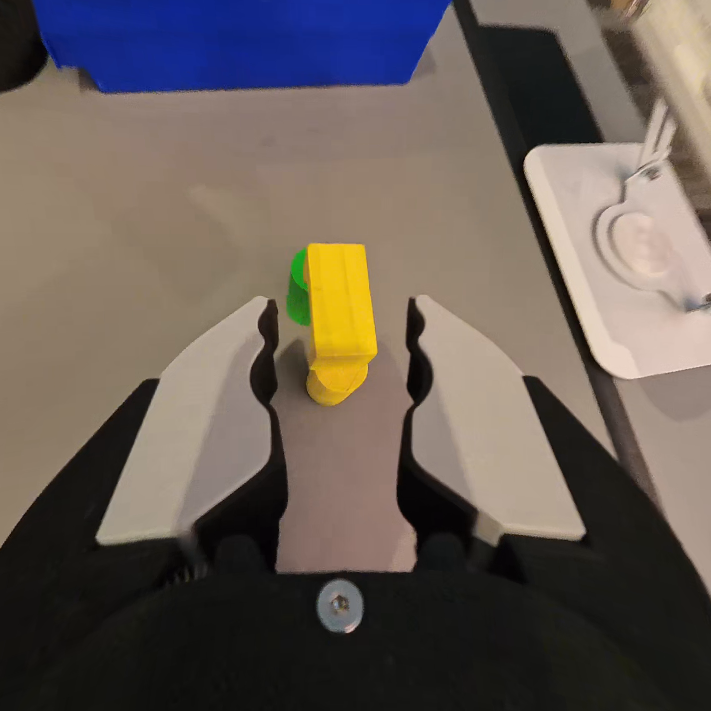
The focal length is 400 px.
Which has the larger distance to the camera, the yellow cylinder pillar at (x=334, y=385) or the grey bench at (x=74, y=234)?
the grey bench

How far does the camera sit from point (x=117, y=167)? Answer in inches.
around 11.3 inches

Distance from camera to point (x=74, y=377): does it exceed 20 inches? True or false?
false

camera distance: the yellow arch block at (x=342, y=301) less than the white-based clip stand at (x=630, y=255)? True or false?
true

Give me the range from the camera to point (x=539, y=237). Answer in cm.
around 35.3 centimeters

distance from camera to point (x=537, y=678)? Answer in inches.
around 1.9 inches

